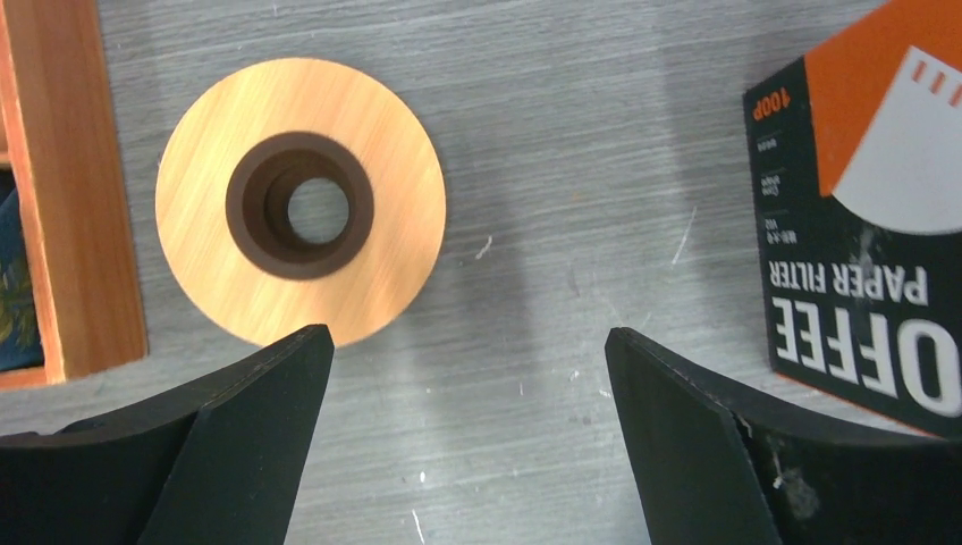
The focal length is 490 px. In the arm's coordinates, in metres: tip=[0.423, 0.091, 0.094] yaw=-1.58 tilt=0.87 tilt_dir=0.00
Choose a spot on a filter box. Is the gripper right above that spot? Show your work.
Filter box: pixel (863, 261)
Where the gripper would land: (470, 317)
Error right in the image ≈ 0.133 m
Error up in the image ≈ 0.023 m
Image right, in the arm's axes = (cos(yaw), sin(yaw)) = (cos(-1.58), sin(-1.58)) = (-0.009, -1.000)
Image up, in the arm's axes = (-sin(yaw), cos(yaw)) = (1.000, -0.009)
Move = error right × image right + error up × image up = 0.133 × (-0.009, -1.000) + 0.023 × (1.000, -0.009) = (0.022, -0.133) m
New position = tip + move = (0.423, 0.091) + (0.022, -0.133) = (0.445, -0.042) m
Distance to move = √(0.022² + (-0.133)²) = 0.135 m
Lined up (within 0.02 m)? 0.135 ≥ 0.02, so no
